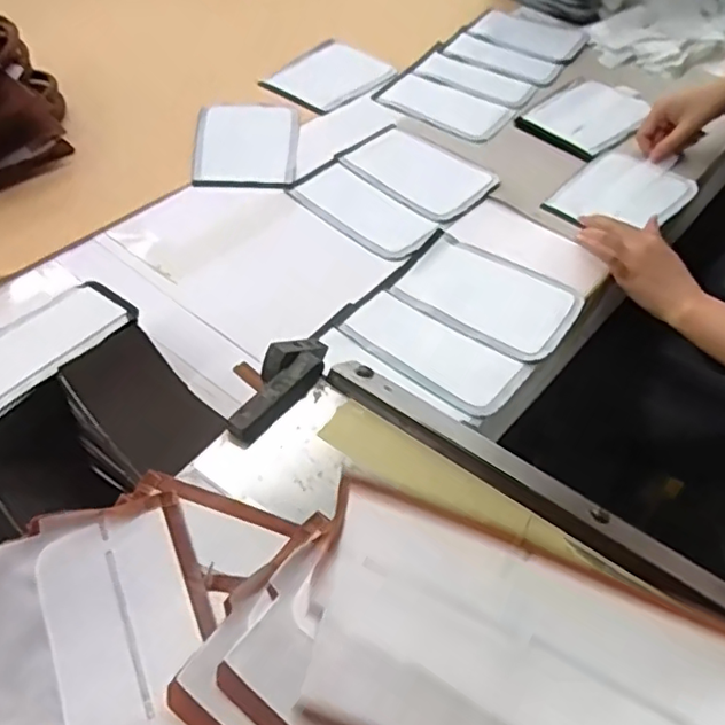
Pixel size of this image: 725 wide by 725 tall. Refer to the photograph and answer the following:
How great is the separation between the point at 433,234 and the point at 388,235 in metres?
0.052

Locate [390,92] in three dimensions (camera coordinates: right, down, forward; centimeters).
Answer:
(4.1, -39.0, 96.6)

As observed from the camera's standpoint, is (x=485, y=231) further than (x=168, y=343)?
Yes

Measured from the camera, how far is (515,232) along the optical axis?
796 millimetres

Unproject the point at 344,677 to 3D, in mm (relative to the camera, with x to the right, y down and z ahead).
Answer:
(-9, 153, 326)

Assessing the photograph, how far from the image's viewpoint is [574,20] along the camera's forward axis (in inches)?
45.17

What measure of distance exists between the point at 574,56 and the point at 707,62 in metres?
0.210

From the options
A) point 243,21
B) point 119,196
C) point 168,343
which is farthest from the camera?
point 243,21

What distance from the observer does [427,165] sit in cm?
85.1

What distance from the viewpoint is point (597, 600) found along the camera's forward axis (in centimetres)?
23.0

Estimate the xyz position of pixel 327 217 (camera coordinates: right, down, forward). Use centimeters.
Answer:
(-4.1, -17.0, 78.4)

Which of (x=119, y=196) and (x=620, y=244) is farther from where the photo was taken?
(x=119, y=196)

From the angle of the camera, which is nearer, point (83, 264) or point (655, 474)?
point (83, 264)

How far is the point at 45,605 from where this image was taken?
1.149 ft

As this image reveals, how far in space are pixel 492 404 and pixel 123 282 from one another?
1.348 feet

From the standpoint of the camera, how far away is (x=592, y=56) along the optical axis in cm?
108.2

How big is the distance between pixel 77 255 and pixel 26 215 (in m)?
0.135

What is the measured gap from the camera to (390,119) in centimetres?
92.7

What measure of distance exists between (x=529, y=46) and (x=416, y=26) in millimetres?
248

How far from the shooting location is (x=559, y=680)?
0.245 m

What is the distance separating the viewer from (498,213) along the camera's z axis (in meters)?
0.814

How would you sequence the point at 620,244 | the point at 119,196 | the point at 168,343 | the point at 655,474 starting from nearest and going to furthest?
the point at 168,343 → the point at 620,244 → the point at 119,196 → the point at 655,474

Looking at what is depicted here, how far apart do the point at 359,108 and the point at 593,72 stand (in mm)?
404
